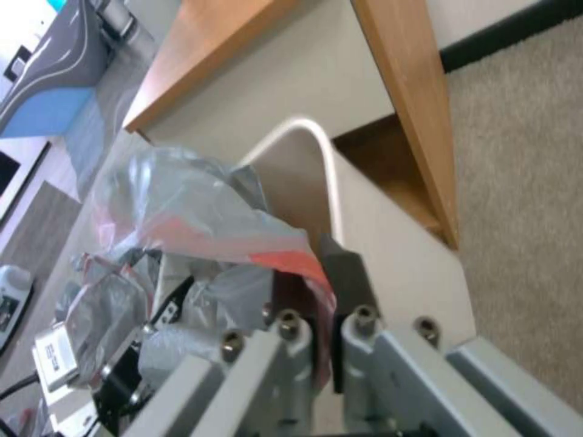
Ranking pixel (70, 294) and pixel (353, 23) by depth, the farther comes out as pixel (70, 294).
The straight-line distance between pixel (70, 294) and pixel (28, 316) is 1.400 meters.
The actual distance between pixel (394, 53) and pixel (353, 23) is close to 0.065 meters.
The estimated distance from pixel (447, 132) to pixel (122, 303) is 1.020 meters.
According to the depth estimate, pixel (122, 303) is 0.980 meters from the camera.
